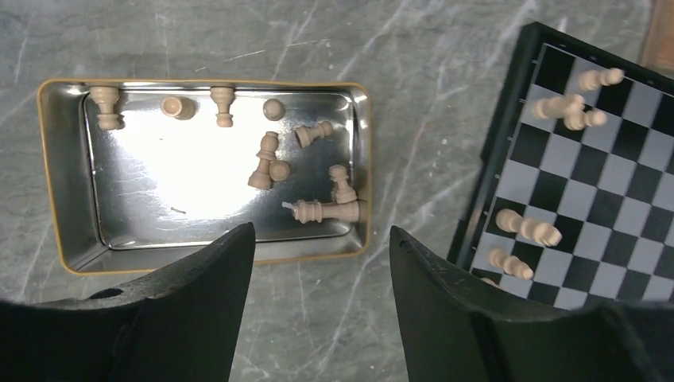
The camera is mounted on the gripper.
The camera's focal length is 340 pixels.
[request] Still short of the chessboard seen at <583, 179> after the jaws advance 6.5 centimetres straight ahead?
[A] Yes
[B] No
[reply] [A] Yes
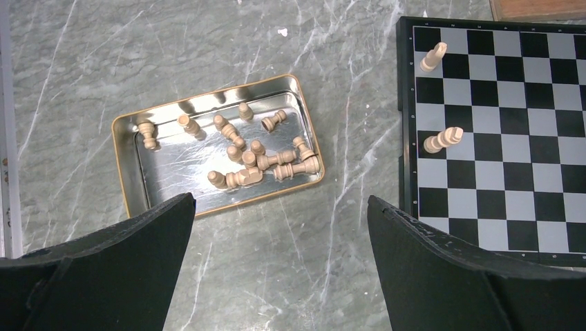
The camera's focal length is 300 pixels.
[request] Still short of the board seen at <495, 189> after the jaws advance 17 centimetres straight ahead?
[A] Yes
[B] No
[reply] [B] No
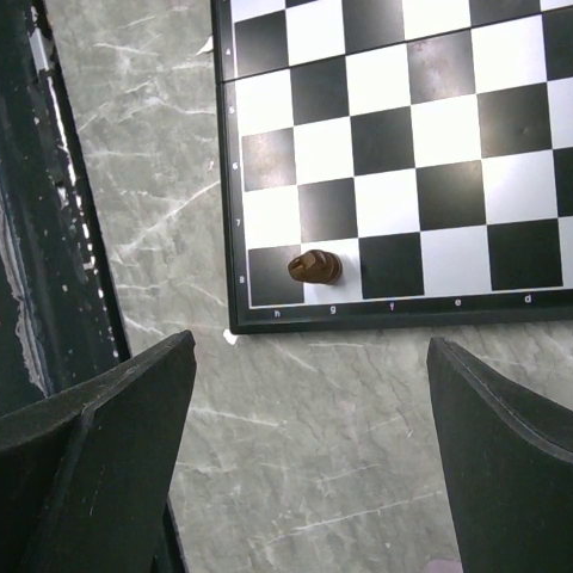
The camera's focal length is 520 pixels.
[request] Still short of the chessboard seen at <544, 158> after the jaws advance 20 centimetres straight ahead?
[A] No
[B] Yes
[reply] [A] No
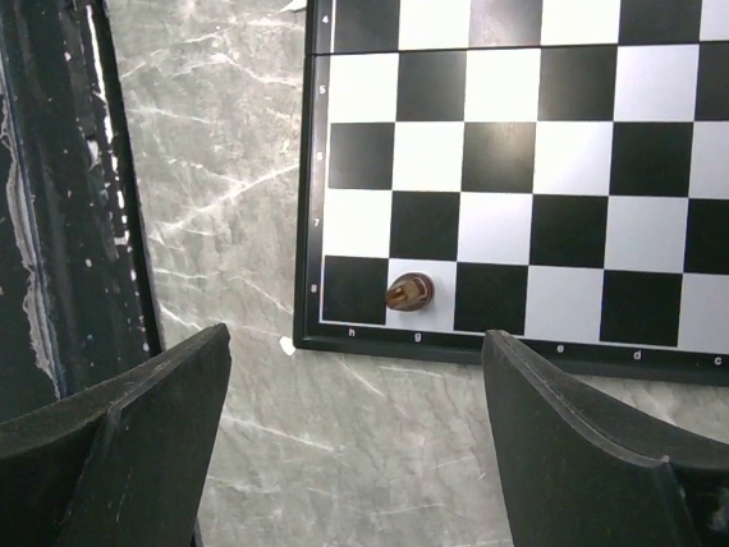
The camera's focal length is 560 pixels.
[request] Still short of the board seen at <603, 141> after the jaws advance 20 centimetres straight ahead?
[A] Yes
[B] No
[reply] [B] No
